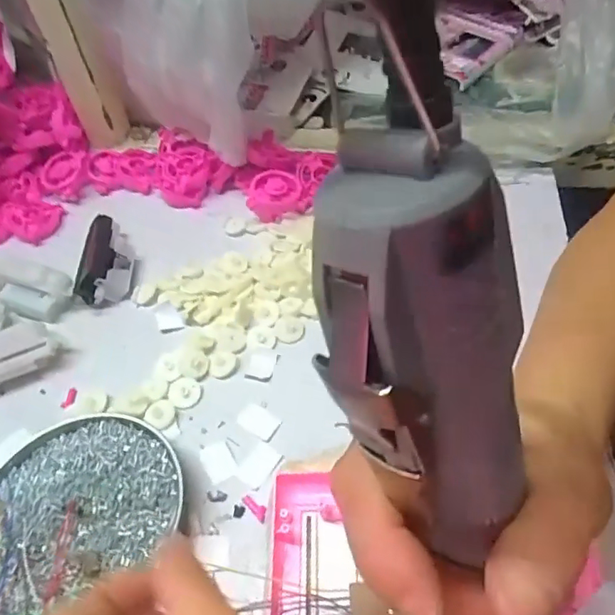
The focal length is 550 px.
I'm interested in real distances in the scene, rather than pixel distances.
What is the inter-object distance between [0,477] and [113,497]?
82 mm

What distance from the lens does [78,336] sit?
18.32 inches

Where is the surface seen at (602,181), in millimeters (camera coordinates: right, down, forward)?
(299, -128, 557)

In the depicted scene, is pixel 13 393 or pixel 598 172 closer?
pixel 13 393

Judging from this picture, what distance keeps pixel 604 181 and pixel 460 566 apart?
1.688 feet

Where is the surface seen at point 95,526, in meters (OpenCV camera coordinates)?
(-0.130, 0.135, 0.338)

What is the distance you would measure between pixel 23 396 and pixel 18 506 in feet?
0.36

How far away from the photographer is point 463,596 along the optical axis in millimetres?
156

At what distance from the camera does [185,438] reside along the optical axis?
0.39m

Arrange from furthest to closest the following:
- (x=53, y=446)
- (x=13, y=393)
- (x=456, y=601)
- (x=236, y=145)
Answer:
(x=236, y=145)
(x=13, y=393)
(x=53, y=446)
(x=456, y=601)

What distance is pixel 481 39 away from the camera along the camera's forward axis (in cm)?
67.7

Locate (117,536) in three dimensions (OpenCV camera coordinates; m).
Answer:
(-0.115, 0.139, 0.335)

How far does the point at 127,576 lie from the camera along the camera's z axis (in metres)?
0.21

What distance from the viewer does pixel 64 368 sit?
445mm

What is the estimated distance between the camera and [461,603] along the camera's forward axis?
0.510 ft

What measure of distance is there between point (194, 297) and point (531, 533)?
364 millimetres

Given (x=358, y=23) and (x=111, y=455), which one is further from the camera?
(x=358, y=23)

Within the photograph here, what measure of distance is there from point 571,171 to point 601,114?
2.26 inches

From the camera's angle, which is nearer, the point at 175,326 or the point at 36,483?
the point at 36,483

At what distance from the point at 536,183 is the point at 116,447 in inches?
17.14

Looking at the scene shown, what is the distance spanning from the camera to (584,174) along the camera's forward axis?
55.3 cm

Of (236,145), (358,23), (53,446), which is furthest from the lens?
(358,23)

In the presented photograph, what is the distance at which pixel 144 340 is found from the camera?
454mm
